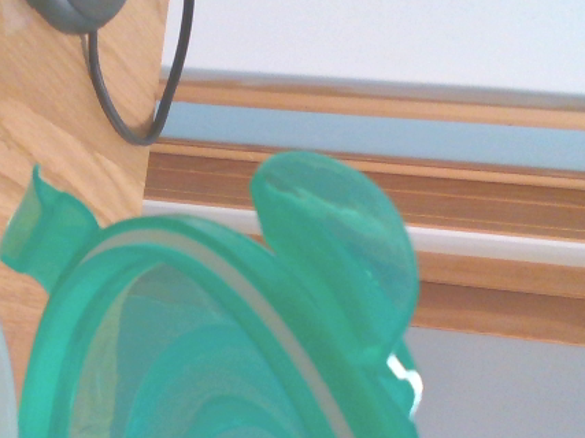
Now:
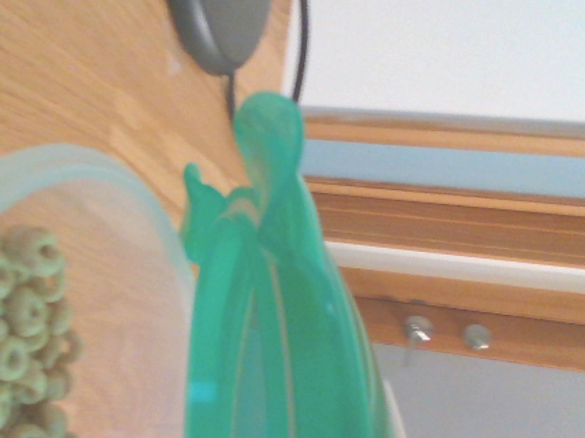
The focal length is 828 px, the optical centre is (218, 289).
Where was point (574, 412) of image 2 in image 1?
[474, 374]
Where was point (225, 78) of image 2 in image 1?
[85, 37]
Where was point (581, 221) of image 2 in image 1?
[483, 186]
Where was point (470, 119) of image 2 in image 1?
[373, 84]
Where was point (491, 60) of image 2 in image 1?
[393, 23]
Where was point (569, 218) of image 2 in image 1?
[472, 183]
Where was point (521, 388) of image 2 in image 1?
[424, 350]
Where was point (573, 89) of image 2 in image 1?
[474, 55]
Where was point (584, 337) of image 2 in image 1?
[484, 301]
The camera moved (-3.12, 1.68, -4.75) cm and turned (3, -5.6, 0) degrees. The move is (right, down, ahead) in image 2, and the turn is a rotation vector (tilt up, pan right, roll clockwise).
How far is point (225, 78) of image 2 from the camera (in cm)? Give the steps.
Same point in image 1: (85, 37)
Lens distortion: small
With the camera's turn undone = (85, 37) rotated by (-3, 5.6, 0) degrees = (168, 86)
Shift in x = 168 - 225 = -57 px
Pixels from centre = 168 - 218 = -50 px
Depth = (focal length × move right - pixels from centre × move ahead) / shift = (828 × (-3.12) - (-50) × (-4.75)) / (-57) = (-2583.36 - 237.5) / (-57) = -2820.86 / (-57) = 49.5 cm
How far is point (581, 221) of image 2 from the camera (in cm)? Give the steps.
Same point in image 1: (483, 186)
Lens distortion: small
With the camera's turn undone = (483, 186) rotated by (-3, 5.6, 0) degrees = (574, 227)
Shift in x = 574 - 581 = -7 px, too small to triangulate
Estimated depth ≈ 175.6 cm
